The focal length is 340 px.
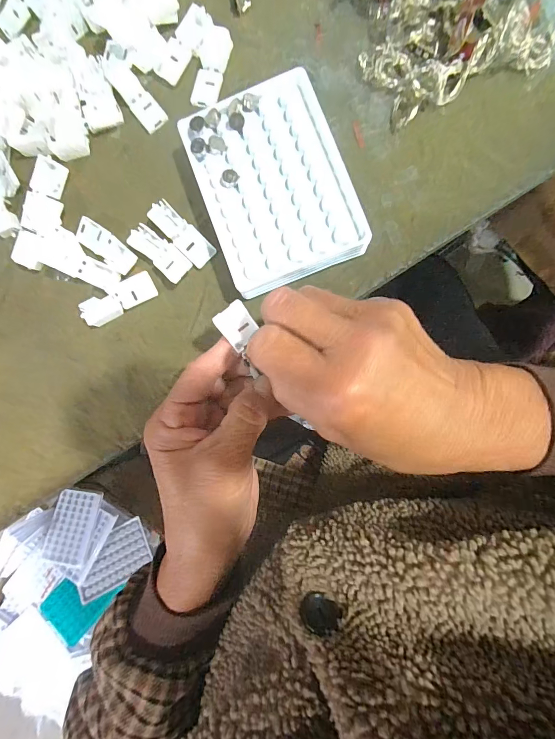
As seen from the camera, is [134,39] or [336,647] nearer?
[336,647]

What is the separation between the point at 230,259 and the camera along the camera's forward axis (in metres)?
0.236

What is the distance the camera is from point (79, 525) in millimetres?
637

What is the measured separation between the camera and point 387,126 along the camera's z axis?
10.14 inches

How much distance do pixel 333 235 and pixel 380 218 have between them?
0.048 meters

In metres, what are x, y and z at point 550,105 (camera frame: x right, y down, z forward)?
(0.198, -0.192, 0.251)

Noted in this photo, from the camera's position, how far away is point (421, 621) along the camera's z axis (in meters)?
0.156

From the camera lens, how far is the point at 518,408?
171 millimetres

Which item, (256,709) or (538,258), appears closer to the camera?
(256,709)

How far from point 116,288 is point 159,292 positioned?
31mm

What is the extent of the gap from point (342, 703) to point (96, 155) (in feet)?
1.232

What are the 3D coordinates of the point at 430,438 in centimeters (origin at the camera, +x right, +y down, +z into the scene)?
(7.0, 3.1, 15.7)

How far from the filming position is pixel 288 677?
0.162 m

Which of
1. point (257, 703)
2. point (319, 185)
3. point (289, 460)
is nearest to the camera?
point (257, 703)

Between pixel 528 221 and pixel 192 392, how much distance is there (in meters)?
0.435

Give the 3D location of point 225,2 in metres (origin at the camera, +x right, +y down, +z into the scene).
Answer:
(-0.041, -0.288, 0.271)

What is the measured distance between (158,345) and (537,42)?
345 mm

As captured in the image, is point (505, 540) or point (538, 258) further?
point (538, 258)

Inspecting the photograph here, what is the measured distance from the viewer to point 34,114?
261 millimetres

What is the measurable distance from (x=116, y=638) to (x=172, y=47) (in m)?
0.422

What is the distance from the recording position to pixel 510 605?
0.467ft

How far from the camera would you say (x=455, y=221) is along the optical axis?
0.250 metres

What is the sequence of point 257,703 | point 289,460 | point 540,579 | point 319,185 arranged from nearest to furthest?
point 540,579
point 257,703
point 319,185
point 289,460
